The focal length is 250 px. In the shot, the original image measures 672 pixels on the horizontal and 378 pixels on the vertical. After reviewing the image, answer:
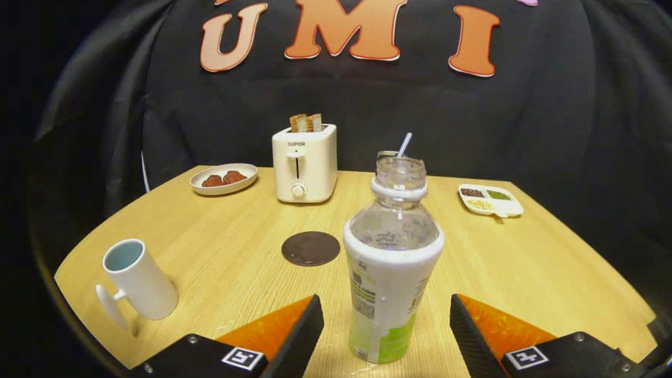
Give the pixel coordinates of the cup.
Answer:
[138, 280]

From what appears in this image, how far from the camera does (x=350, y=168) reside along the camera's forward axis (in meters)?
0.77

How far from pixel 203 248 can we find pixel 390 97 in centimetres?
62.7

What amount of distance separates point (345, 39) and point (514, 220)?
71.4 centimetres

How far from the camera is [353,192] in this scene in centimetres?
59.3

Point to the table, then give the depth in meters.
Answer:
(549, 273), 0.248 meters

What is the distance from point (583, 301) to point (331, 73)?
2.718 feet

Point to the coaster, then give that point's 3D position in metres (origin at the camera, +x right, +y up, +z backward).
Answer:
(310, 248), at (-0.039, -0.098, -0.350)

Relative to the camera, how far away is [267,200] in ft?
1.78

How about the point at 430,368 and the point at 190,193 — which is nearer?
the point at 430,368

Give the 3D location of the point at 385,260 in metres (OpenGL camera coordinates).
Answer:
(0.023, -0.040, -0.114)

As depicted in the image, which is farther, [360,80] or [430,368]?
[360,80]

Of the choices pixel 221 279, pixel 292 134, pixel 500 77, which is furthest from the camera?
pixel 500 77

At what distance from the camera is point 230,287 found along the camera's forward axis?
260mm

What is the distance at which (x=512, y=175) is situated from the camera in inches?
26.32

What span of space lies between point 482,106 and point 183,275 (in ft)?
2.73

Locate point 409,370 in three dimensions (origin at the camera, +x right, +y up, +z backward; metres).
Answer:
(0.054, -0.186, -0.158)

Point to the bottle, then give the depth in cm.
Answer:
(389, 273), 11.6 cm

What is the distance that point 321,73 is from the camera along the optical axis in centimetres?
66.6

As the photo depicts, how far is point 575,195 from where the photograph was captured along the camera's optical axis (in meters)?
0.61

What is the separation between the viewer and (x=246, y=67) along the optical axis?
71.2 centimetres
